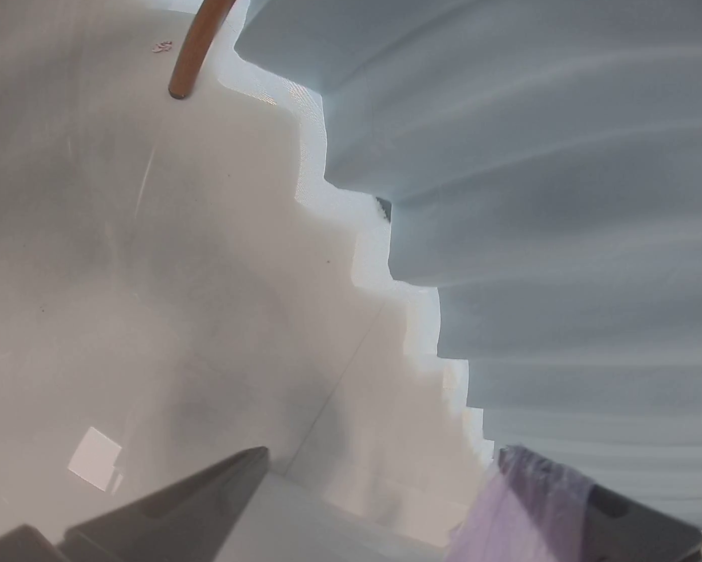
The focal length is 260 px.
### Is the point at (358, 274) further back in the scene than the point at (588, 128)? Return a boolean.
True

### Depth estimate for the point at (176, 194), please. Tell me briefly.
Close to 23.4 cm.

### Any idea how far the point at (176, 194) is from the point at (392, 359)? Tell me briefly.
Straight line: 38.0 cm.

### Give the depth of the point at (239, 393) relative to the camera. Tell me briefly.
Estimated at 24.2 cm.

### Between the point at (358, 274) and the point at (265, 369), how far is it? Tell me briefly.
19.8 cm or so.

### camera to the point at (265, 369) longer than camera to the point at (392, 359)? Return a boolean.
False

